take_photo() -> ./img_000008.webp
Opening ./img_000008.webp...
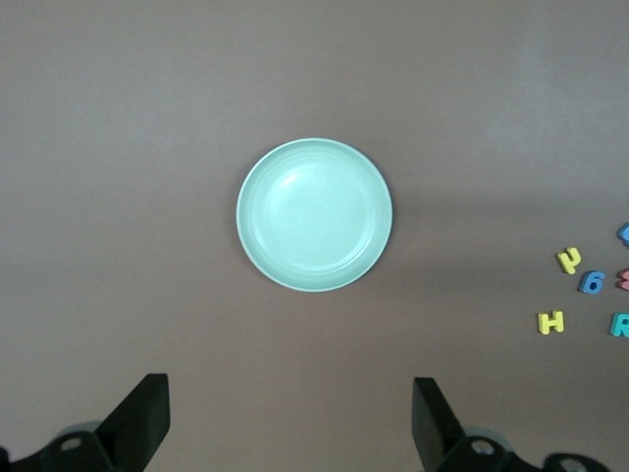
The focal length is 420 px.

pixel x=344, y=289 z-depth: 577 millimetres
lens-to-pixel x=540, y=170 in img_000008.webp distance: 546 millimetres
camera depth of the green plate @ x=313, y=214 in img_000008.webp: 554 millimetres
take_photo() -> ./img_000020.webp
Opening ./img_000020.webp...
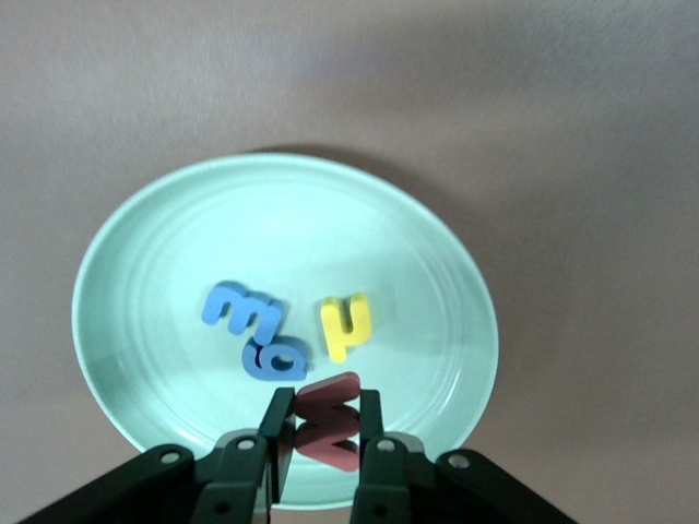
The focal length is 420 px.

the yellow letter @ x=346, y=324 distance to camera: 214 millimetres
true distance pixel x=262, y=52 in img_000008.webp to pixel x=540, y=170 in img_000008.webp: 395 millimetres
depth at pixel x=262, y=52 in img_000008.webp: 523 millimetres
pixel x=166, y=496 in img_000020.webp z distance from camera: 103 millimetres
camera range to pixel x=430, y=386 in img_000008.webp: 138 millimetres
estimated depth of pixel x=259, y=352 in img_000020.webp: 219 millimetres
